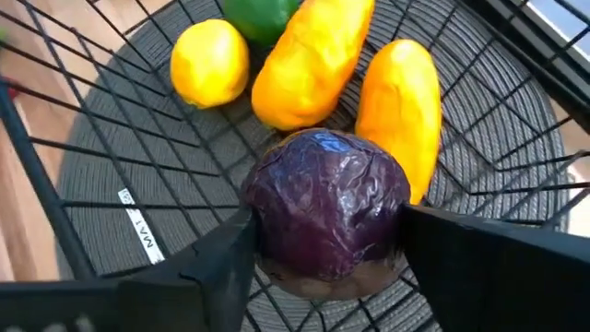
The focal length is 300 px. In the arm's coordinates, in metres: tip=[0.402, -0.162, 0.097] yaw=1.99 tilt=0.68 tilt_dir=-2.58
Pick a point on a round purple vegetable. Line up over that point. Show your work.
Round purple vegetable: pixel (324, 217)
Spot straight below the gripper: (329, 217)
Gap right in the image ≈ -0.001 m
Gap up in the image ≈ -0.003 m
Image right, in the arm's axes = (cos(yaw), sin(yaw)) = (cos(1.99), sin(1.99)) = (-0.407, 0.913)
Image up, in the arm's axes = (-sin(yaw), cos(yaw)) = (-0.913, -0.407)
Move = gap right × image right + gap up × image up = -0.001 × (-0.407, 0.913) + (-0.003) × (-0.913, -0.407) = (0.003, 0.000) m
New position = tip + move = (0.402, -0.162) + (0.003, 0.000) = (0.405, -0.162) m
Length of the move = √(0.003² + 0.000²) = 0.003 m
Lined up already (within 0.02 m)? 0.003 < 0.02, so yes
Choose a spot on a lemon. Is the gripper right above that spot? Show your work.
Lemon: pixel (210, 63)
Spot straight below the gripper: (329, 217)
Gap right in the image ≈ -0.077 m
Gap up in the image ≈ 0.111 m
Image right, in the arm's axes = (cos(yaw), sin(yaw)) = (cos(1.99), sin(1.99)) = (-0.407, 0.913)
Image up, in the arm's axes = (-sin(yaw), cos(yaw)) = (-0.913, -0.407)
Move = gap right × image right + gap up × image up = -0.077 × (-0.407, 0.913) + 0.111 × (-0.913, -0.407) = (-0.070, -0.115) m
New position = tip + move = (0.402, -0.162) + (-0.070, -0.115) = (0.332, -0.277) m
Length of the move = √((-0.070)² + (-0.115)²) = 0.135 m
Lined up (within 0.02 m)? 0.135 ≥ 0.02, so no
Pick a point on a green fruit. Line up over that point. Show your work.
Green fruit: pixel (263, 17)
Spot straight below the gripper: (329, 217)
Gap right in the image ≈ -0.043 m
Gap up in the image ≈ 0.147 m
Image right, in the arm's axes = (cos(yaw), sin(yaw)) = (cos(1.99), sin(1.99)) = (-0.407, 0.913)
Image up, in the arm's axes = (-sin(yaw), cos(yaw)) = (-0.913, -0.407)
Move = gap right × image right + gap up × image up = -0.043 × (-0.407, 0.913) + 0.147 × (-0.913, -0.407) = (-0.117, -0.099) m
New position = tip + move = (0.402, -0.162) + (-0.117, -0.099) = (0.285, -0.261) m
Length of the move = √((-0.117)² + (-0.099)²) = 0.153 m
Lined up already (within 0.02 m)? 0.153 ≥ 0.02, so no
